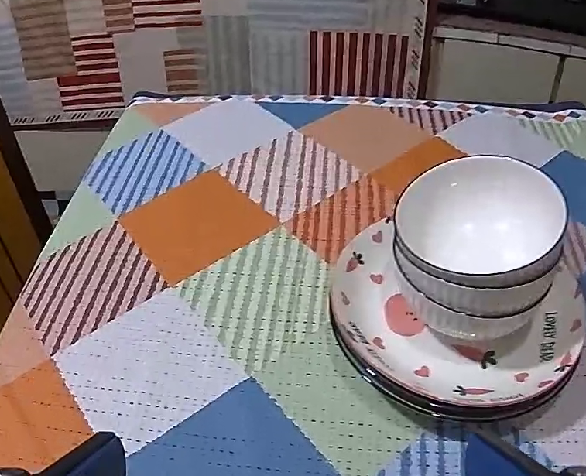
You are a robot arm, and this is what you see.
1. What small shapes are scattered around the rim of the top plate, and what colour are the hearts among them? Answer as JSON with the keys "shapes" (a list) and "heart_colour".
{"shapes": ["hearts", "strawberries"], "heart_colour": "pinkish red"}
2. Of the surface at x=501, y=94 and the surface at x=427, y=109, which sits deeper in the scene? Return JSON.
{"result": "surface at x=501, y=94"}
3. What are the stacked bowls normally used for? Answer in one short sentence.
They are used for serving and eating food such as soup, rice or cereal.
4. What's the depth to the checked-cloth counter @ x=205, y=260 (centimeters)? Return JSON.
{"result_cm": 51.8}
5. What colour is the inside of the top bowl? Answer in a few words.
White
